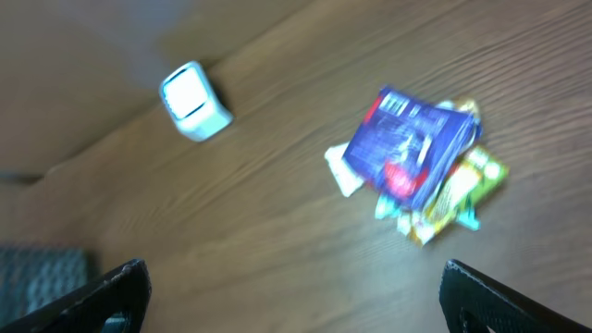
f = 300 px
In this wrist-cam shot, is the purple packet on the left or the right side of the fingers?
right
How far forward, along the gripper's axis, is the purple packet from the tips of the jaws?
259 mm
